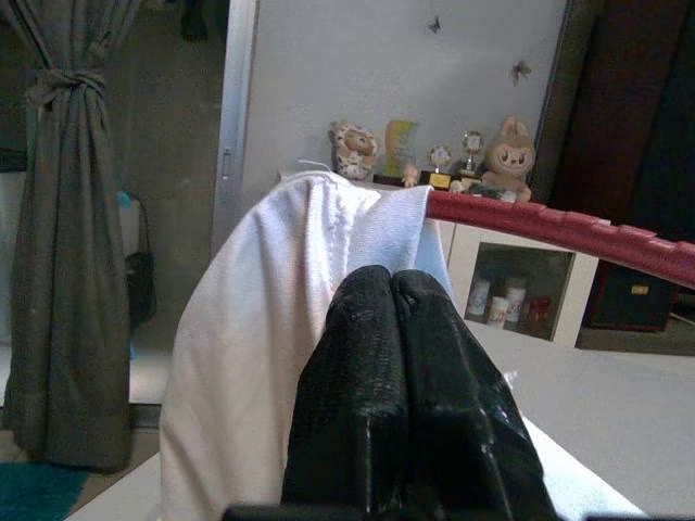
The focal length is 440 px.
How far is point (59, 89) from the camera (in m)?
0.942
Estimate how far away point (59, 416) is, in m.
1.055
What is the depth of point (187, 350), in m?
0.140
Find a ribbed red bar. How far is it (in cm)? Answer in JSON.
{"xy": [631, 246], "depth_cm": 9.2}
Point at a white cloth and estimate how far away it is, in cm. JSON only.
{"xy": [254, 315], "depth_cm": 12.9}
